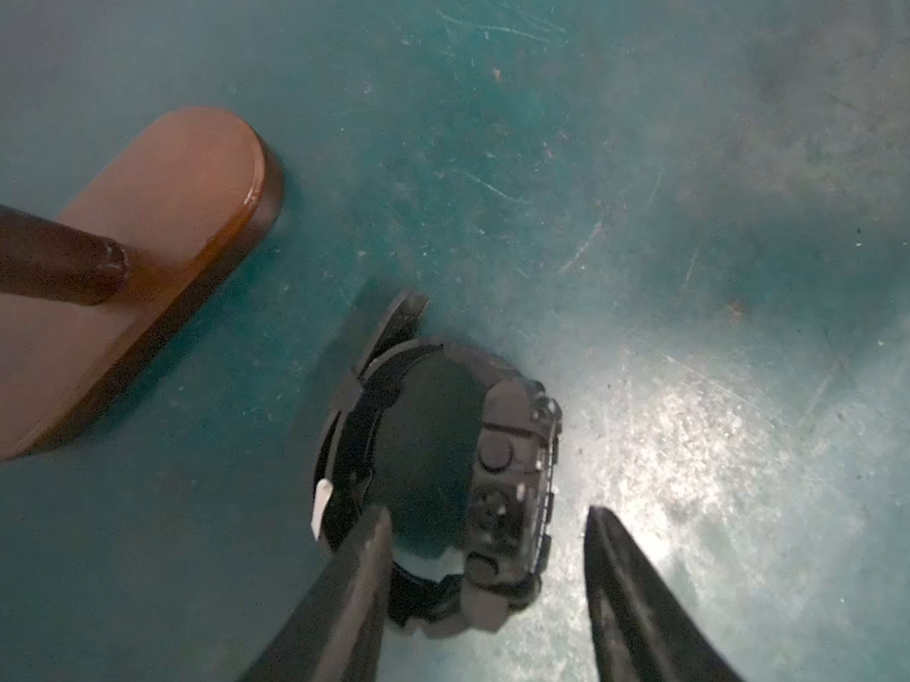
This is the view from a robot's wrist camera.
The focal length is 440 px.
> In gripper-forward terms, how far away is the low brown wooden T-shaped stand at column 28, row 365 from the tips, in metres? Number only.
0.067
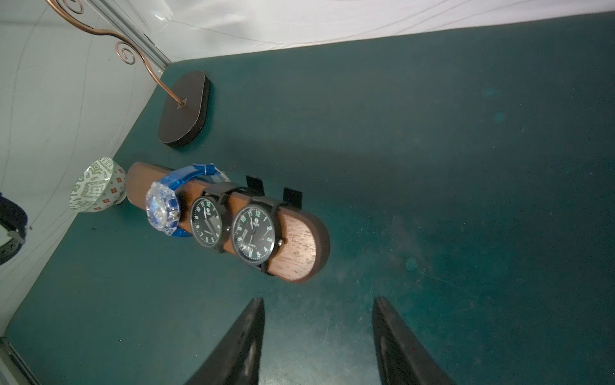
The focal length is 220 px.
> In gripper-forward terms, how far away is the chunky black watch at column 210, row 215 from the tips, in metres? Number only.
0.082
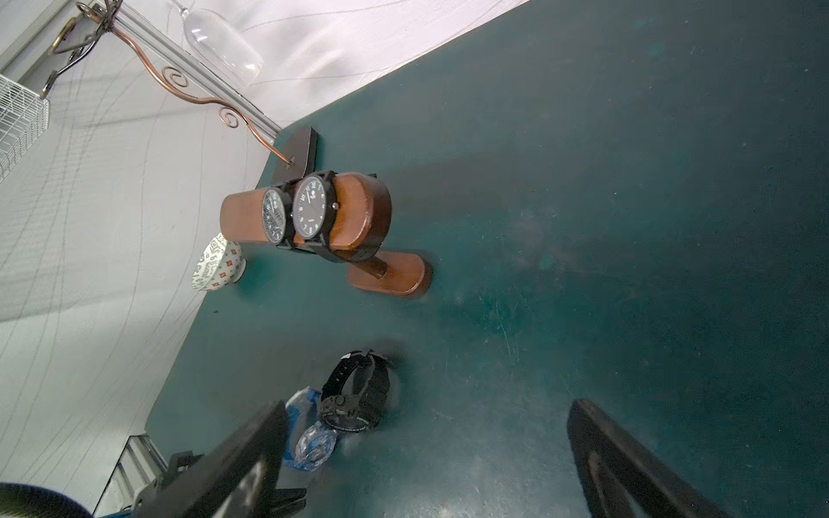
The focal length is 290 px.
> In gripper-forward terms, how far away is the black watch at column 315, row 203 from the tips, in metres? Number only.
0.122
